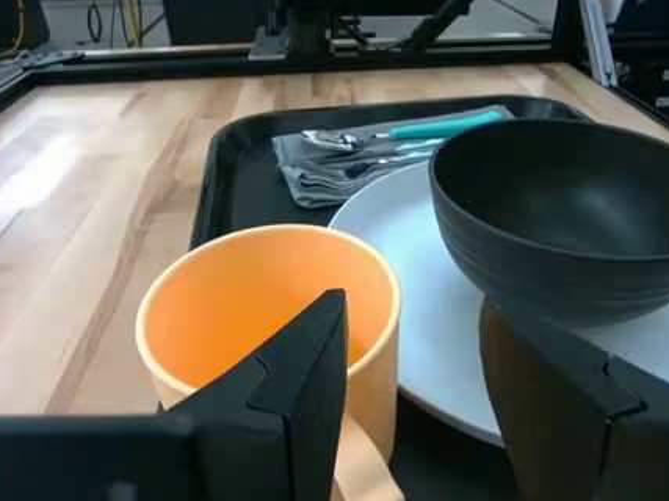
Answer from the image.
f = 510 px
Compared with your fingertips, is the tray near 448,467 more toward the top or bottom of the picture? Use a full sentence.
The tray near 448,467 is closer to the bottom edge than the fingertips.
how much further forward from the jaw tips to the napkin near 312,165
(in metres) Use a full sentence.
Looking down the gripper's axis, the fingertips are behind the napkin by 0.333 meters.
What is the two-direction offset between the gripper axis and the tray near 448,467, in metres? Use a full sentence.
For a straight-on approach to the tray near 448,467, shift the end effector 0.025 meters to the right and 0.122 meters down.
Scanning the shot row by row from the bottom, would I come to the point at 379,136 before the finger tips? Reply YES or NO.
NO.
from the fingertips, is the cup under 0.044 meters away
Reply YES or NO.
NO
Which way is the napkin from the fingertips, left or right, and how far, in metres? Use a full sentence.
The lateral move that lines the hand up with the napkin is 0.059 meters to the left.
